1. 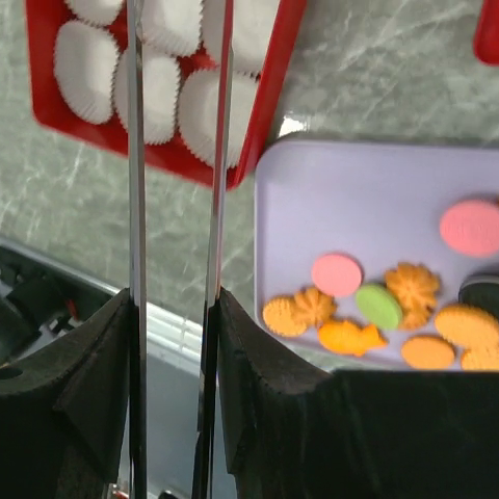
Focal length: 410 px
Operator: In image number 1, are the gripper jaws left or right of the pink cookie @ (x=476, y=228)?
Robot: left
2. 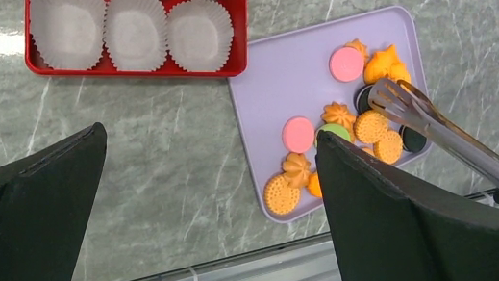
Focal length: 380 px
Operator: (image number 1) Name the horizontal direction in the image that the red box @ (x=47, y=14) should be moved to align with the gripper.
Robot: right
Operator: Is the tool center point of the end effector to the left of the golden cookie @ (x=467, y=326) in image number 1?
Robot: yes
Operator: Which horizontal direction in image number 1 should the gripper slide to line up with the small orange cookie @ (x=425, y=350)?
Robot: right
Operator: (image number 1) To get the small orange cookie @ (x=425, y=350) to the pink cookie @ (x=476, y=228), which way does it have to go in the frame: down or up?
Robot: up
